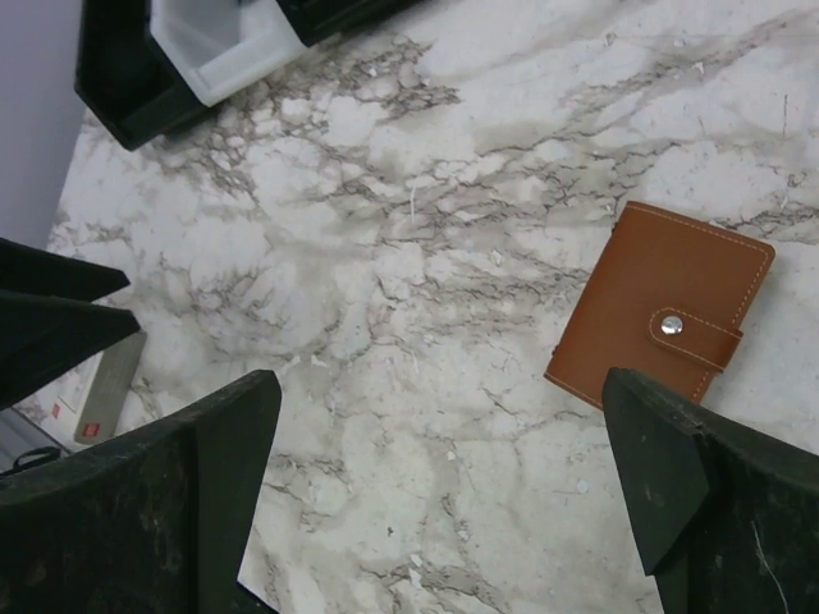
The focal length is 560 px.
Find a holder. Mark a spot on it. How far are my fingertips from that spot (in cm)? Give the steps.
Where the fingertips would meet: at (441, 379), depth ~ 14.9 cm
Holder: at (663, 305), depth ~ 26.8 cm
Forward = object depth - fingertip depth = 26.8 - 14.9 = 11.9 cm
Right of the fingertips ~ 10.2 cm
Down from the fingertips ~ -2.1 cm
Distance = sqrt(forward**2 + right**2 + down**2) = sqrt(11.9**2 + 10.2**2 + (-2.1)**2) = 15.8 cm
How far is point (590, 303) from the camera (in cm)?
29.0
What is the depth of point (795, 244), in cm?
26.0
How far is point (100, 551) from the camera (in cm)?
7.5
